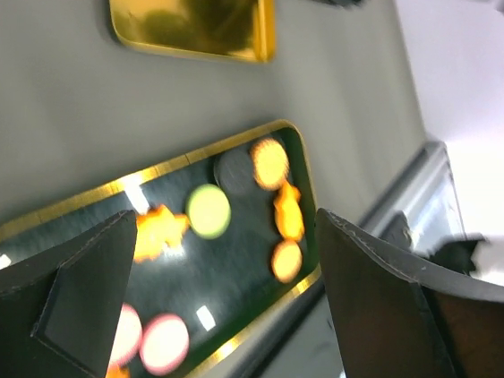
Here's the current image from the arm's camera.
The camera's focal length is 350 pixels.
Q: Is the gripper's left side, from the camera's view, the side facing the orange fish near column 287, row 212?
A: No
Q: If you push the orange fish sideways from its right side, as seen from the camera, does it move away from the gripper or toward the gripper?
A: Toward the gripper
Q: Which word, right or left, makes 'the orange round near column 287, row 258 is not to the ___ of the gripper' false from the camera's view?
A: Right
